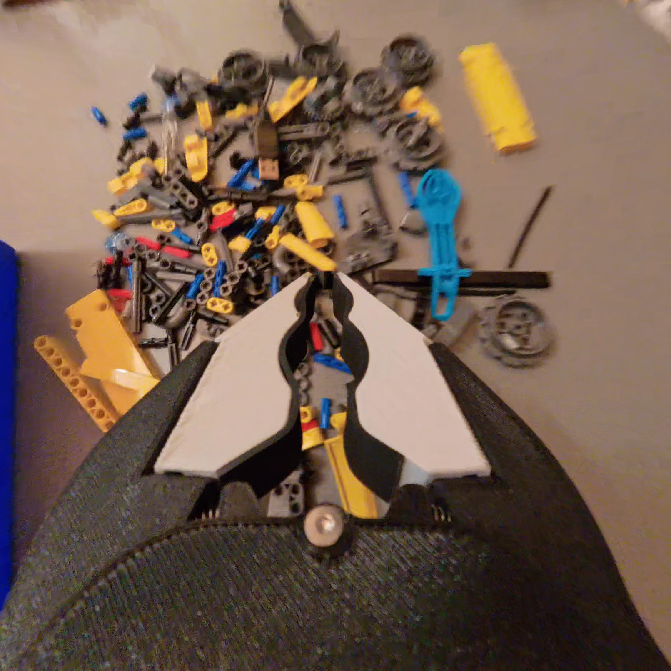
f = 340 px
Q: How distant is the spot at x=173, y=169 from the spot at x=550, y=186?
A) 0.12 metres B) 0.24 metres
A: B
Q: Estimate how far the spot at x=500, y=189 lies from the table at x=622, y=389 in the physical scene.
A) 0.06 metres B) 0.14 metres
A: B
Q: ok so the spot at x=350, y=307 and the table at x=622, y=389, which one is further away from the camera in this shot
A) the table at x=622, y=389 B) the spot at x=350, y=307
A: A
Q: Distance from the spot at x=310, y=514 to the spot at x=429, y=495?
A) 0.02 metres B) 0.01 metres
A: A
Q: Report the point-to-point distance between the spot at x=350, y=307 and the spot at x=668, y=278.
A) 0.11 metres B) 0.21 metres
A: B
